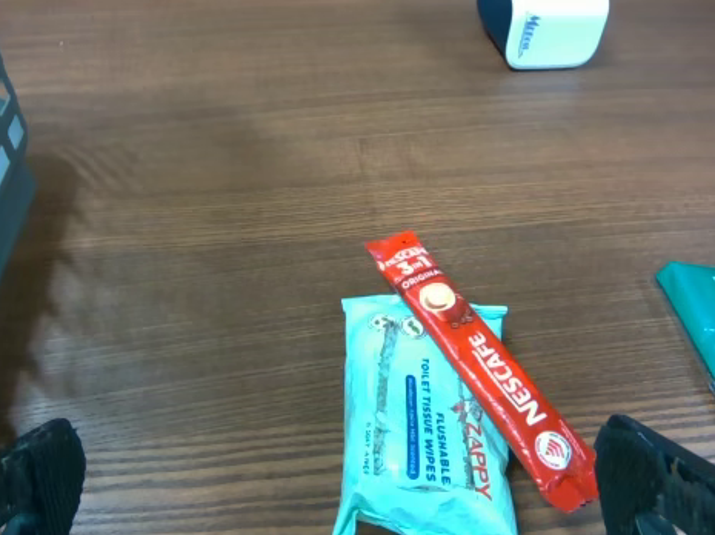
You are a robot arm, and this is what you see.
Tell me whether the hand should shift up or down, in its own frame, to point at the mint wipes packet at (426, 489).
down
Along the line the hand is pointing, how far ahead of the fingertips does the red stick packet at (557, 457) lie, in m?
0.074
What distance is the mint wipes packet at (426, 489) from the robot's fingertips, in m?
0.110
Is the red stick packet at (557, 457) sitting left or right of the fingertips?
right
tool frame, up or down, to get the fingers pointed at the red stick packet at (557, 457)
down
